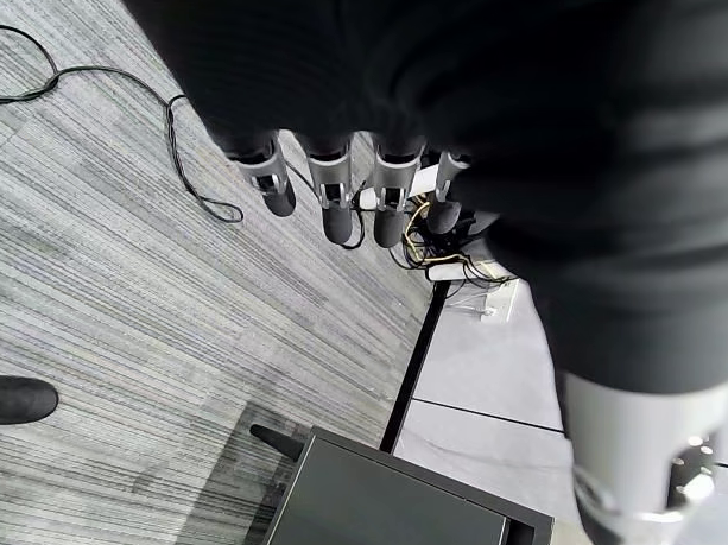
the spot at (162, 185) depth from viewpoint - 68.3 cm
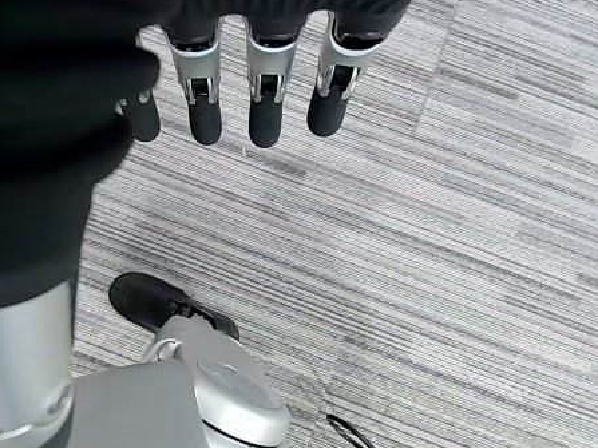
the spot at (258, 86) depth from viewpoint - 17.2 cm
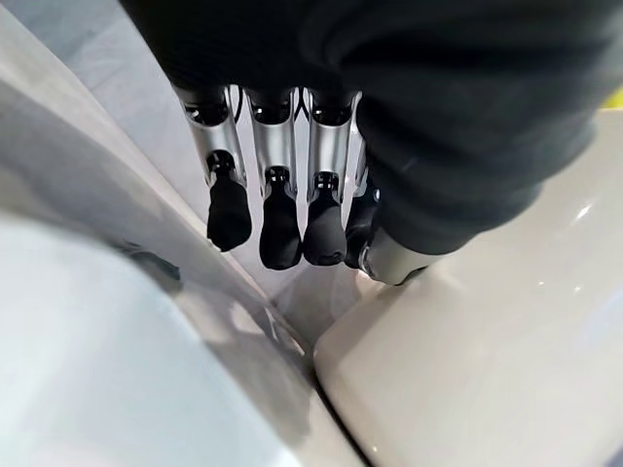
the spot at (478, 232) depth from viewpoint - 7.8 cm
